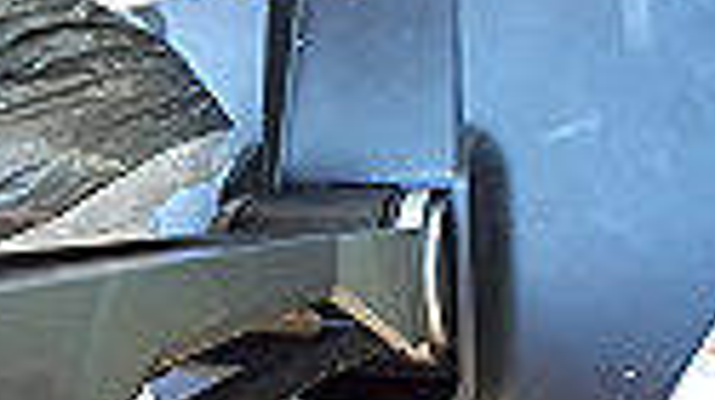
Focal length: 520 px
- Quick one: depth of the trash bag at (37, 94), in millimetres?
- I'd estimate 242 millimetres.
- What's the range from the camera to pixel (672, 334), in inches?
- That's 13.6 inches.
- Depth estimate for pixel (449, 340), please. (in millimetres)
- Roughly 373 millimetres from the viewpoint.
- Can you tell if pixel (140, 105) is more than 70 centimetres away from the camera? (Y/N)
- N
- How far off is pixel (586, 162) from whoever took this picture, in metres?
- The camera is 0.380 metres from pixel (586, 162).
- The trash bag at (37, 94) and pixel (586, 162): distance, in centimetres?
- Estimated: 34.7 centimetres.
